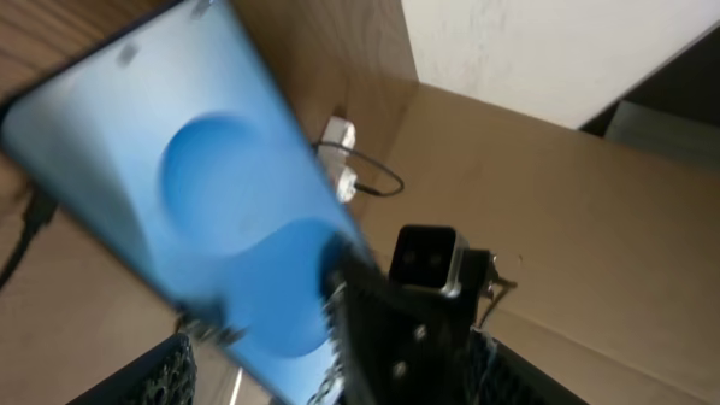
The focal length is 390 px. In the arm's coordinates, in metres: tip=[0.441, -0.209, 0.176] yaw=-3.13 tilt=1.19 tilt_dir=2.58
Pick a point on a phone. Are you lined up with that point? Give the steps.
Phone: pixel (154, 134)
Where the gripper would land if lowered vertically: (140, 259)
Offset right in the image ~ 0.028 m
Offset up in the image ~ 0.020 m
Image right, in the arm's axes = (cos(yaw), sin(yaw)) = (cos(-3.13), sin(-3.13)) = (-1.000, -0.012)
Image up, in the arm's axes = (-sin(yaw), cos(yaw)) = (0.012, -1.000)
Move = offset right * image right + offset up * image up = 0.028 * (-1.000, -0.012) + 0.020 * (0.012, -1.000) = (-0.028, -0.020) m
Goal = tip + move = (0.441, -0.209) + (-0.028, -0.020) = (0.413, -0.229) m
Distance to move = sqrt((-0.028)**2 + (-0.020)**2) = 0.034 m
Lined up (within 0.02 m)? 0.034 >= 0.02, so no
